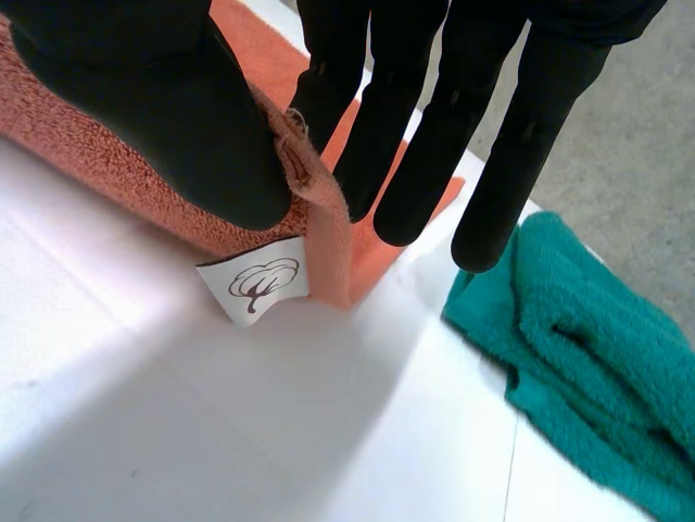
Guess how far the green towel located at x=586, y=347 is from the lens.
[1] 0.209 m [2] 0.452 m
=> 1
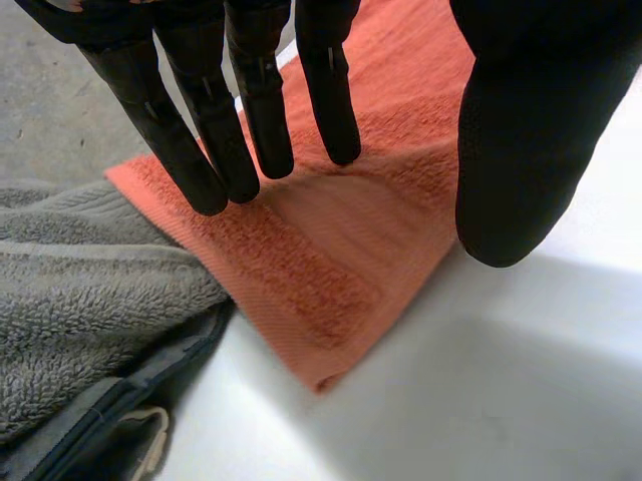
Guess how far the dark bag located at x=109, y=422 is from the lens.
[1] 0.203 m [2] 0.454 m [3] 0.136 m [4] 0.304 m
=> 3
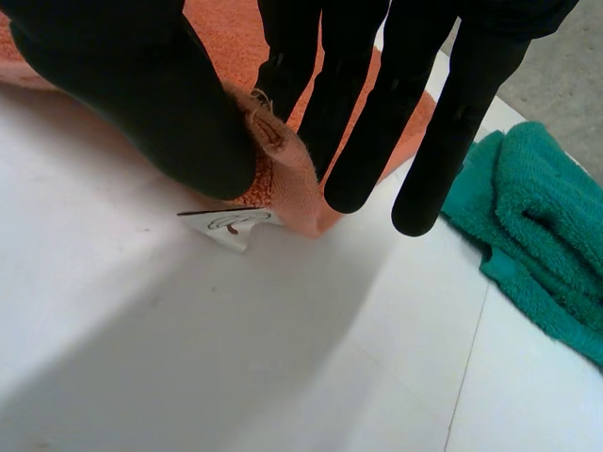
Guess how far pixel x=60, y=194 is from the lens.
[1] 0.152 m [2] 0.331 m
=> 1
